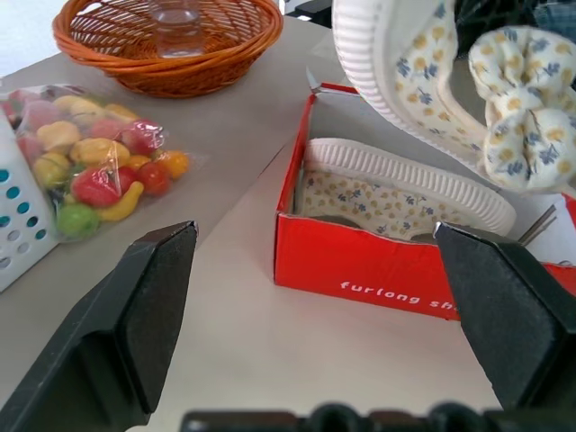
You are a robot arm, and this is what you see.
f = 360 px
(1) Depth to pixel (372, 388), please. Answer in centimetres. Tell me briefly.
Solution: The distance between the lens and pixel (372, 388) is 21.6 cm.
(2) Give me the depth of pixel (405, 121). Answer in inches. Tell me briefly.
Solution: Looking through the camera, pixel (405, 121) is about 6.1 in away.
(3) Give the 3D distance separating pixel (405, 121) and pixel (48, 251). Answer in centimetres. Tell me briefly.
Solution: The distance from pixel (405, 121) to pixel (48, 251) is 27.6 cm.
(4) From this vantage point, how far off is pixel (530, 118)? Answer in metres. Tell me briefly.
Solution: The estimated depth of pixel (530, 118) from the camera is 0.115 m.
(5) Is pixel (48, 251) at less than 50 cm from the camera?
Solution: yes
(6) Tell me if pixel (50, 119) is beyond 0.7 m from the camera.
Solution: no
